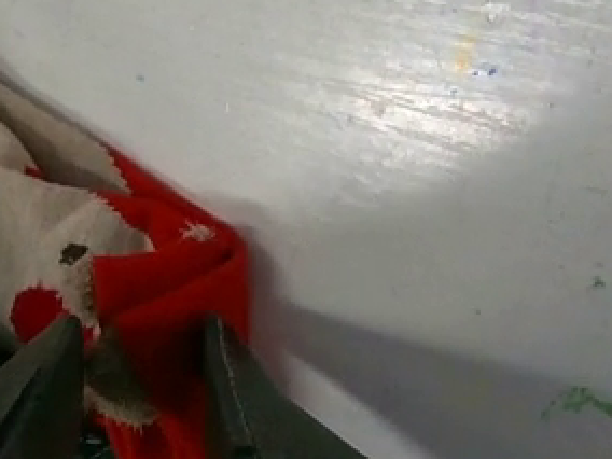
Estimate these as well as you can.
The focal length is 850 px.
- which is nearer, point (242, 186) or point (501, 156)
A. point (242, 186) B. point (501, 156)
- B
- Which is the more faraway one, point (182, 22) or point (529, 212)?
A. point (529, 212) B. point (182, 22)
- B
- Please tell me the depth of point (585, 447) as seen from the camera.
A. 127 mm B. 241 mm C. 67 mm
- A
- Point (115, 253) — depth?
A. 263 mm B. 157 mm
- B
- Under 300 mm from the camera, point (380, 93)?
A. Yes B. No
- A
